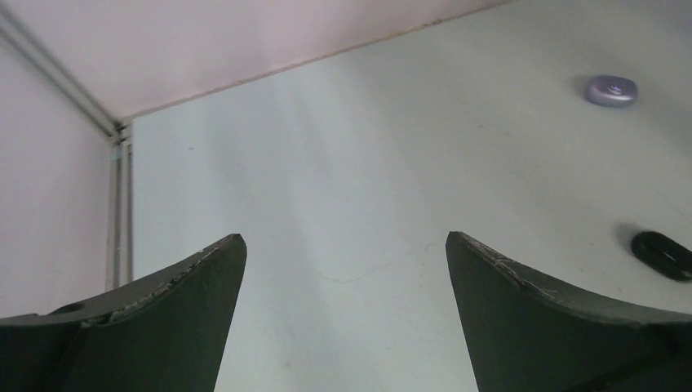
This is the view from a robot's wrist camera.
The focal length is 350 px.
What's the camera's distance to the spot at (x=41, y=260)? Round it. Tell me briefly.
It's about 41 centimetres away.
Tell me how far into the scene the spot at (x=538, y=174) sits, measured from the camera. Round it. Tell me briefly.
About 47 centimetres from the camera.
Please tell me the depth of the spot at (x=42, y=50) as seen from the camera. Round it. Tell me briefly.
Around 50 centimetres.
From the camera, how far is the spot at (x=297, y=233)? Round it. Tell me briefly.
I'd say 46 centimetres.
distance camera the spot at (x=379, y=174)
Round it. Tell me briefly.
Roughly 49 centimetres.
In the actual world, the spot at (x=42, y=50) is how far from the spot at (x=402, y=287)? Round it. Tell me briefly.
Around 60 centimetres, point to point.
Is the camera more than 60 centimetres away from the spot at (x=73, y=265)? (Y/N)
N.
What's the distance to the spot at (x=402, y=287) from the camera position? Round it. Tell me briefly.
Approximately 41 centimetres.
